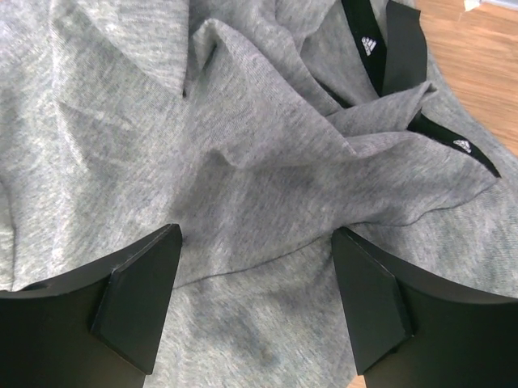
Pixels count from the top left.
- the long heather-grey cotton tee side-to-side offset from the jaws: Left: 1.8 inches
- the long heather-grey cotton tee forward offset from fingertips along the gripper's pointing direction: 1.5 inches
